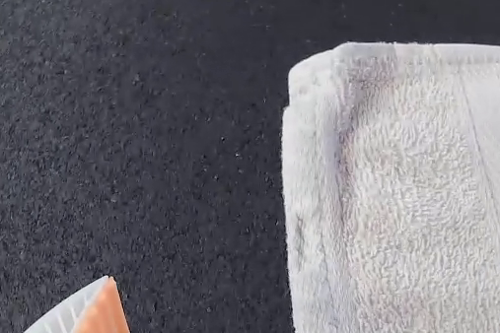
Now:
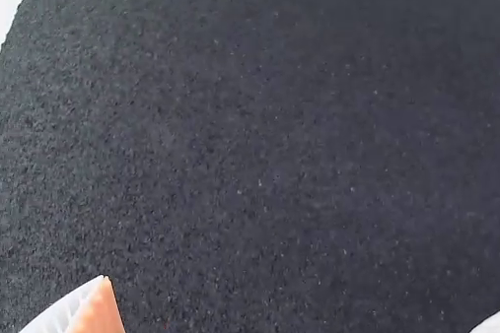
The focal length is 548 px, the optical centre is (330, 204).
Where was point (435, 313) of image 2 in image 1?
out of view
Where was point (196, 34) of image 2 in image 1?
[32, 139]
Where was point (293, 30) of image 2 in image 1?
[151, 101]
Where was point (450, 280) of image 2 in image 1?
out of view
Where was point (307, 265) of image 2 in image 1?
out of view
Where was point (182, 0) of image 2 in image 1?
[19, 83]
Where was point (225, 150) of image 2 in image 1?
hidden
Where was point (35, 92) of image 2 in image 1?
out of view
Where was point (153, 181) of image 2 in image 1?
out of view
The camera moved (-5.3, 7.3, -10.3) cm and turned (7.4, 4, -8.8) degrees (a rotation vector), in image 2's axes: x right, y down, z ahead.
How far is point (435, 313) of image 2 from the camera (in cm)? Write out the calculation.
In image 1: out of view, so can't triangulate
Depth by eye ≈ 22.4 cm
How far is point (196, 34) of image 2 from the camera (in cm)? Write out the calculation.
In image 1: (32, 139)
Lens distortion: too large to triangulate
Depth by eye ≈ 28.3 cm
